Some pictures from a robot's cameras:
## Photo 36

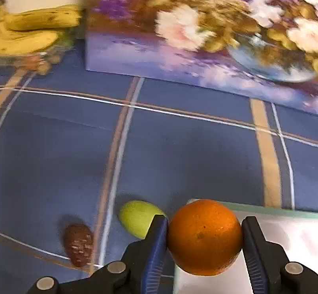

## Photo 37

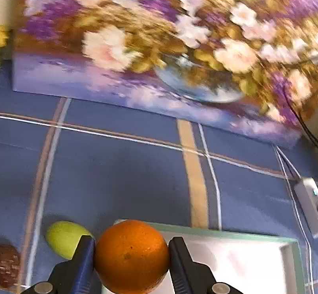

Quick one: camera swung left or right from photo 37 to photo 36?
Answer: left
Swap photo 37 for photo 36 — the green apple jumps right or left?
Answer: right
